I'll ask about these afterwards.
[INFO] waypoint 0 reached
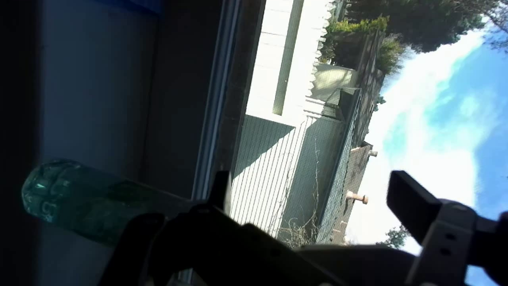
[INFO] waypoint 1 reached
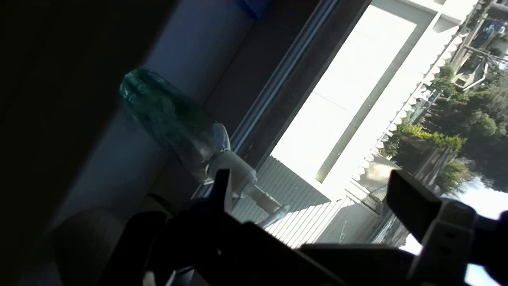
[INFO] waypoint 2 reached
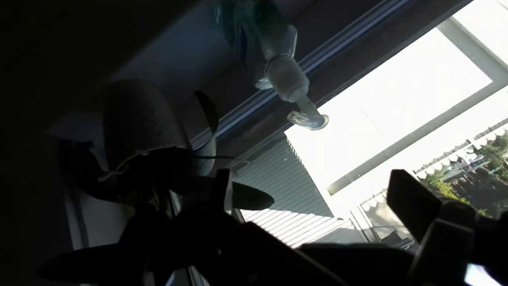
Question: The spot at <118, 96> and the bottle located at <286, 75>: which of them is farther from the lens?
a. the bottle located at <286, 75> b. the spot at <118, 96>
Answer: b.

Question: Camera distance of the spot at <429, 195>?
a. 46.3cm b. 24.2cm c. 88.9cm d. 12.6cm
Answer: d.

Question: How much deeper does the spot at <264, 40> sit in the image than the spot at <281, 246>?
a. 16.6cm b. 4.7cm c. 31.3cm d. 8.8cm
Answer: a.

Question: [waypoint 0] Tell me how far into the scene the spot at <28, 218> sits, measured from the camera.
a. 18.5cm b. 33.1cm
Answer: a.

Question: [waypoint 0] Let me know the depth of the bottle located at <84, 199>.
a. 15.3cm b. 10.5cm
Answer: a.

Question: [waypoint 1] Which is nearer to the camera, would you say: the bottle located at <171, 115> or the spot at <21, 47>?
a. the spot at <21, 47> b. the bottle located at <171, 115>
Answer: b.

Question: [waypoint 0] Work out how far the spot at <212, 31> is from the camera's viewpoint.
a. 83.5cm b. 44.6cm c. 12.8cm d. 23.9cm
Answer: d.

